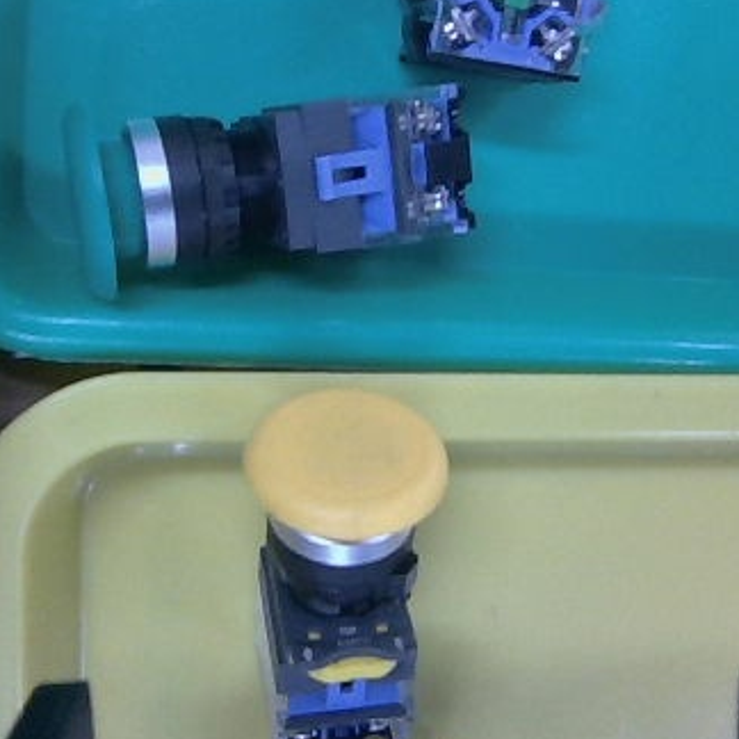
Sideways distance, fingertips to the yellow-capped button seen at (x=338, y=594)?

1.0 cm to the left.

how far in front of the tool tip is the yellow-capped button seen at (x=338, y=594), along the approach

4.5 cm.

